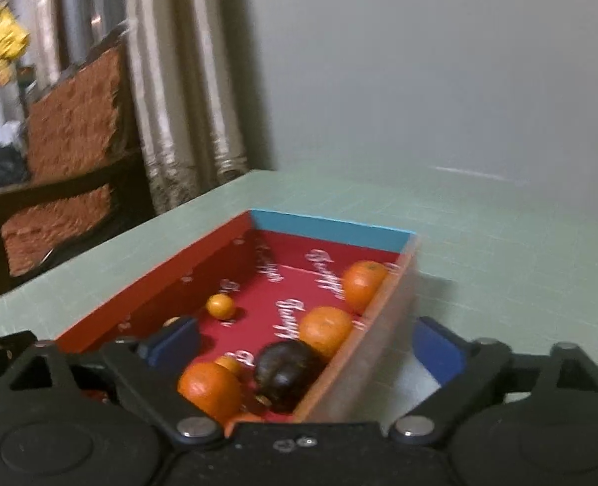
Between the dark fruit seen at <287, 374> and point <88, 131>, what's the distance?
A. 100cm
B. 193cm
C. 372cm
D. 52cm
A.

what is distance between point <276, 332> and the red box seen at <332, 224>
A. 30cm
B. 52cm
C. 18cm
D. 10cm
D.

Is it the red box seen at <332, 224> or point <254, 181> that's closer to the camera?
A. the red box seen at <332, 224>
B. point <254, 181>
A.

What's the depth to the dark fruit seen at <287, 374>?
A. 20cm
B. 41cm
A.

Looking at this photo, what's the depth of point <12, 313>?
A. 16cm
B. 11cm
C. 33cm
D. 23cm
C.

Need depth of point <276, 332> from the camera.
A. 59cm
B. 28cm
B.

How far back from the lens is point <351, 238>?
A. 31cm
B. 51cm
A.

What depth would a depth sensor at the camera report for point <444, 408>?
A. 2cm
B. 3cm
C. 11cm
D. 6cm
D.

